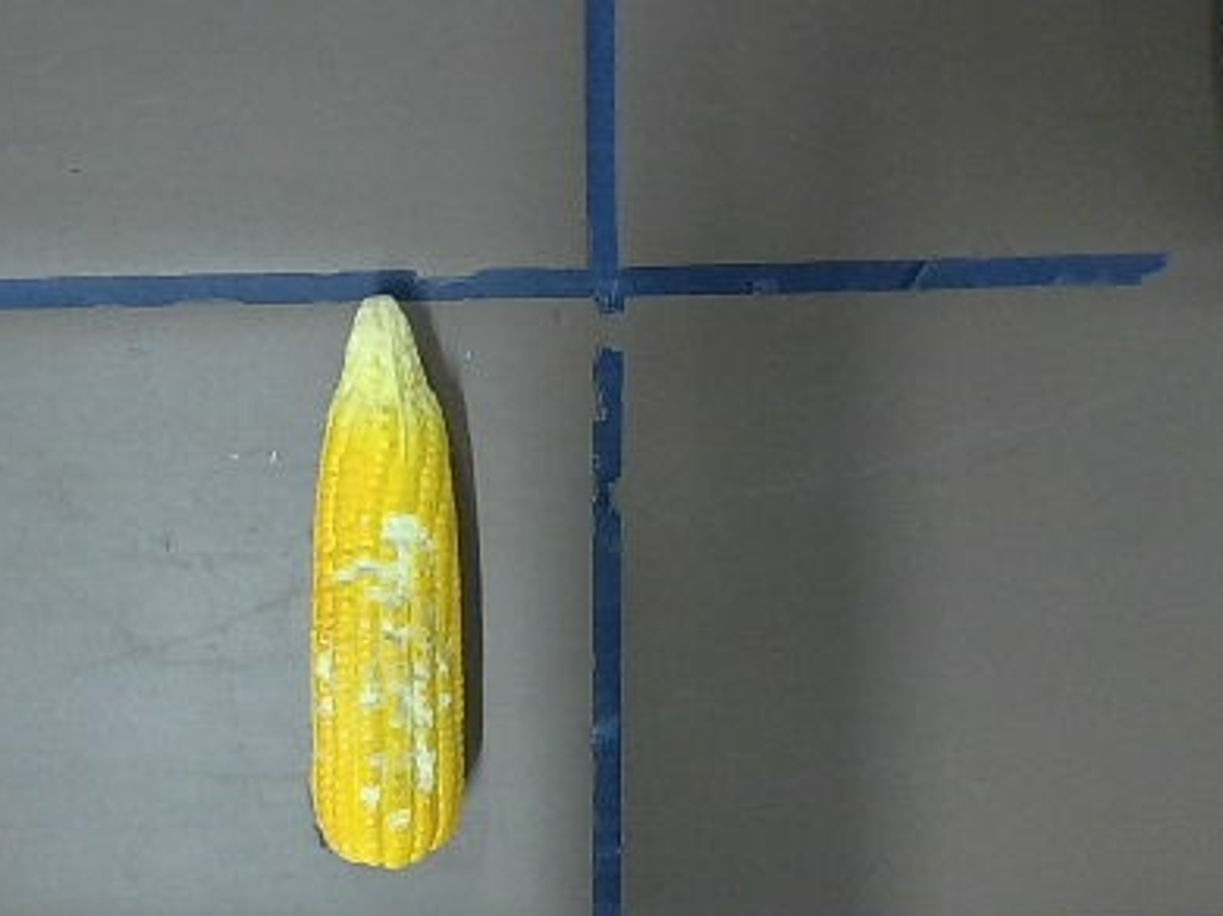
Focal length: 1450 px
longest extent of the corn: 18.7cm
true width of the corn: 4.6cm
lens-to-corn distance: 45.5cm
